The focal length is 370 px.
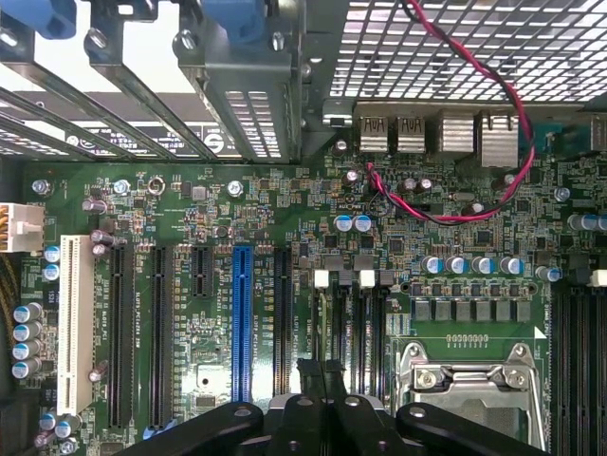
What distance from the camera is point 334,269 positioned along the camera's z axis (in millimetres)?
189

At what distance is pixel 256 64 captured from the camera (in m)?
0.084

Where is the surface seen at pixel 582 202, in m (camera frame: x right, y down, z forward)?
(0.149, -0.016, 0.196)

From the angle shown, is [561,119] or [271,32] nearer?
[271,32]

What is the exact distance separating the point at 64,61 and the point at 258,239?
0.390 ft

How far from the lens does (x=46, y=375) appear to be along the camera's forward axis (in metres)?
0.189

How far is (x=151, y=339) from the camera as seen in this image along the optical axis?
0.626 feet

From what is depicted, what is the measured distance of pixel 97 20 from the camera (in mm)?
84

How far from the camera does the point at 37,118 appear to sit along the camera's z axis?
0.419 feet

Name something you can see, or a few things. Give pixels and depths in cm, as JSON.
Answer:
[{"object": "metal processor socket", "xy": [469, 385], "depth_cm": 18.6}]

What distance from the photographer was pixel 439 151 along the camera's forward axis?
17.1cm

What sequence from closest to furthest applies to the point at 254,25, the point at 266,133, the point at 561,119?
the point at 254,25 < the point at 266,133 < the point at 561,119

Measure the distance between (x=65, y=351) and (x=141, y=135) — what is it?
111mm

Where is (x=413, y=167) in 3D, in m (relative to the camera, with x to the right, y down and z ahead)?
(0.058, -0.034, 0.194)

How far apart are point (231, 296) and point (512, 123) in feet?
0.513

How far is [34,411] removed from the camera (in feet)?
0.599

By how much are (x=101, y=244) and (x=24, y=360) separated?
70 millimetres

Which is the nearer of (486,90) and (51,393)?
(486,90)
